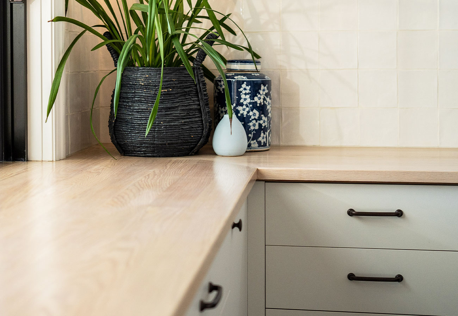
Input: Tell me the distance from the viewpoint to the white ceramic bud vase at pixel column 229, row 139.
Output: 177 centimeters
Input: Tell me the distance between the camera and the black woven basket planter at pixel column 170, row 117.
Output: 173 centimeters
Input: Taking 300 centimeters as the threshold, is the spot at column 262, row 256 beyond it from the camera?
Output: No
Input: Find the distance between the white ceramic bud vase at pixel column 229, row 139 and the black woven basket planter at pixel column 170, row 117.
Output: 16 centimeters
Input: From the blue and white ginger jar at pixel column 247, row 101, how far is the ginger jar lid at pixel column 242, row 65?
Output: 10 centimeters
Input: How far is the ginger jar lid at pixel column 242, row 65 from where the picture was taken?
Output: 187 centimeters
Input: Camera distance of the blue and white ginger jar at pixel column 247, row 101?
Output: 184 centimeters
Input: What's the camera depth reading for the spot at column 250, row 237?
Output: 165 centimeters
